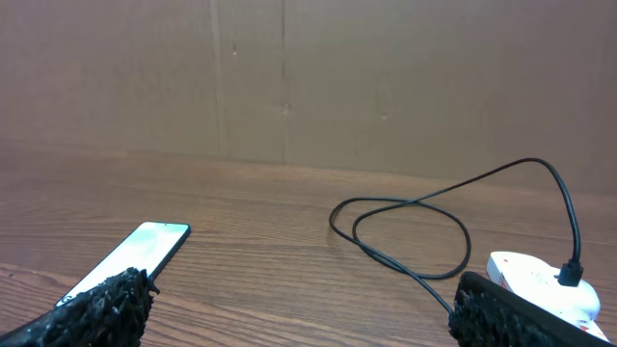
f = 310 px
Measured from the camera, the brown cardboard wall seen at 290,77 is 594 mm away.
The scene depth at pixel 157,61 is 639 mm.
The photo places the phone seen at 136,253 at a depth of 385 mm.
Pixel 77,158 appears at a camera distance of 694 mm.
